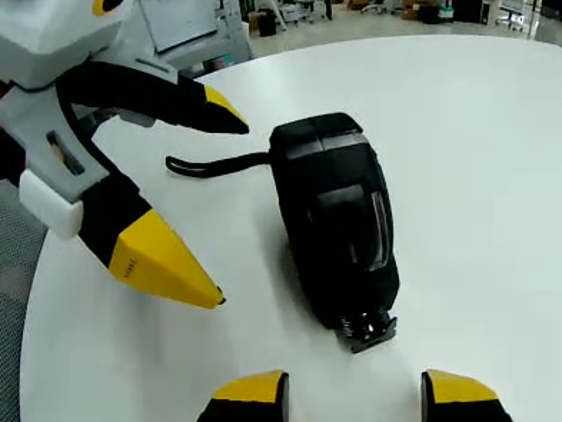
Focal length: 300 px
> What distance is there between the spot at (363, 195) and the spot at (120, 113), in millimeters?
165 mm
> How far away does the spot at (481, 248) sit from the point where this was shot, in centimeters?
16 cm
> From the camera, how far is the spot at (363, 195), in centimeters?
11 cm
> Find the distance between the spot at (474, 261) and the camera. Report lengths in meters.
0.16 m
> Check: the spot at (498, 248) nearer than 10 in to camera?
Yes
